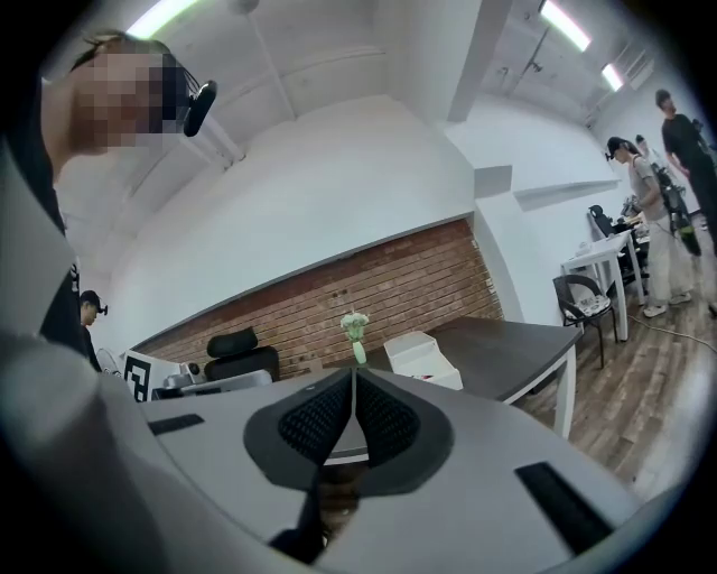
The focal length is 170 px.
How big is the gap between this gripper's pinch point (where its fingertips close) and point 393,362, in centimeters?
60.6

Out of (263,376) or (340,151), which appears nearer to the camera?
(263,376)

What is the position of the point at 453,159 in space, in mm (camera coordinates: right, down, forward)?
(706, -918, 968)

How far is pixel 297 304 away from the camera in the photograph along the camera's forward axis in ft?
3.959

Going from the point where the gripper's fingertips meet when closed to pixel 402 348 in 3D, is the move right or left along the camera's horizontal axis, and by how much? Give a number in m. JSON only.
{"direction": "right", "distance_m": 0.205}

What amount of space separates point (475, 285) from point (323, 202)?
1.264 m

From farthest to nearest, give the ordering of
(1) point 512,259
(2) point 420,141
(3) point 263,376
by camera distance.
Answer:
(2) point 420,141 > (1) point 512,259 > (3) point 263,376

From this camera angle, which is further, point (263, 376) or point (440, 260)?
point (440, 260)

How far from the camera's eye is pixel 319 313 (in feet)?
3.881

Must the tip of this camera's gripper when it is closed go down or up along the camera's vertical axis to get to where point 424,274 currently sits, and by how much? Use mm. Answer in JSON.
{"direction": "up", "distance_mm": 133}

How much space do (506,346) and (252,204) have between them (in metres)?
1.808

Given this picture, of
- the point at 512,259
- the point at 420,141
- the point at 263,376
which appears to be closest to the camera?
the point at 263,376

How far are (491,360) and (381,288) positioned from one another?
2.618 feet

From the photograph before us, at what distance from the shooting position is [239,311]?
125.3 centimetres

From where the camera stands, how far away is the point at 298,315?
3.926ft

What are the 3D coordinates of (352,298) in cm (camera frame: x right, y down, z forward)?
(-2.8, 9.4, 117.2)

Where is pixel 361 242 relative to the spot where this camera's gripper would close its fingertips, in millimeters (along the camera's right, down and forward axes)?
(39, -329, 964)

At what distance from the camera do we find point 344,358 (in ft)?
3.701

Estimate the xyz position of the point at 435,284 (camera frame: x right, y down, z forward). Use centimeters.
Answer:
(55.5, -0.8, 112.6)

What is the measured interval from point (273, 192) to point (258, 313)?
984mm

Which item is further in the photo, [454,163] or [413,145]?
[413,145]

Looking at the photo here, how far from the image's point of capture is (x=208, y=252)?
3.907ft

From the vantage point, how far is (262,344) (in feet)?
3.934

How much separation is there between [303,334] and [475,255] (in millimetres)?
1423

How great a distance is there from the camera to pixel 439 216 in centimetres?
103.9

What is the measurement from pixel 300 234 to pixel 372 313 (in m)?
0.737

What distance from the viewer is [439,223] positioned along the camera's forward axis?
1.085m
